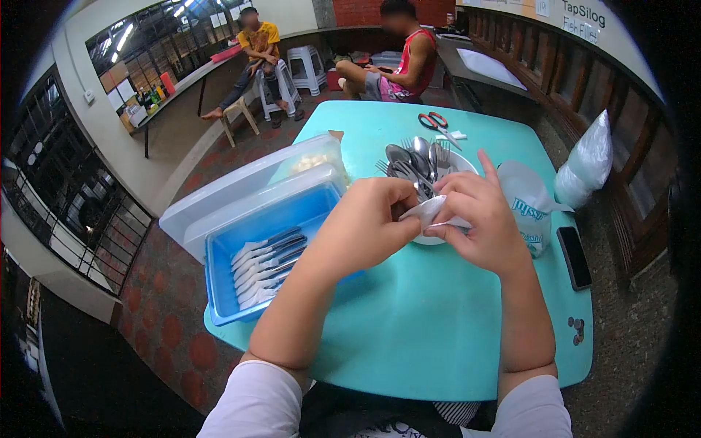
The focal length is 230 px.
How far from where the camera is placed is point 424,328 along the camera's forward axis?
0.339m

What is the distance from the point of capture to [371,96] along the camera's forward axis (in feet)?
3.916

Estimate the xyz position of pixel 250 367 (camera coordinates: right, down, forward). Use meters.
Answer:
(-0.116, 0.177, 0.222)

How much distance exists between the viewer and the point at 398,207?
225 millimetres

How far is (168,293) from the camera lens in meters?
1.192

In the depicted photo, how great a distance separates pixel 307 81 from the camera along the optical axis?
233.6 centimetres

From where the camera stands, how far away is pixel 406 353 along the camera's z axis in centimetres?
32.1

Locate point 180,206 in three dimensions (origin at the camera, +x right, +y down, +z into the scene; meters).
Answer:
(-0.232, -0.027, 0.257)

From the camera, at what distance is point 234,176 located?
0.930 ft

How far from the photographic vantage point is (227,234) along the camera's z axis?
437 millimetres

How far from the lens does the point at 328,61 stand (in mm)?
2249

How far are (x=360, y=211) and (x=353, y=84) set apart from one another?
1.437 metres

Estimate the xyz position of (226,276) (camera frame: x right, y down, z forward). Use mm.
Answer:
(-238, 104, 405)

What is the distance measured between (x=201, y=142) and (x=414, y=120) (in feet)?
7.471

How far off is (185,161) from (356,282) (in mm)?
2340
